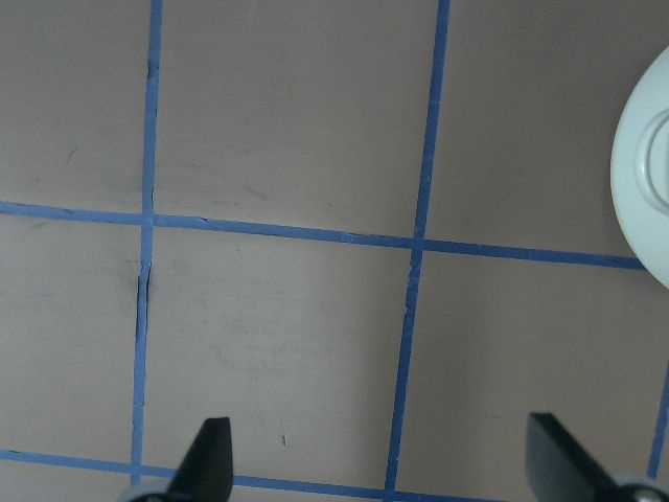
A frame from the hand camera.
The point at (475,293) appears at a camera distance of 0.428 metres.
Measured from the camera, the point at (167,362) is 0.443 metres away.
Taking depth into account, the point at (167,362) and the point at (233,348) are 0.063 metres apart.
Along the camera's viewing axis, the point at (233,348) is 0.440 metres out.
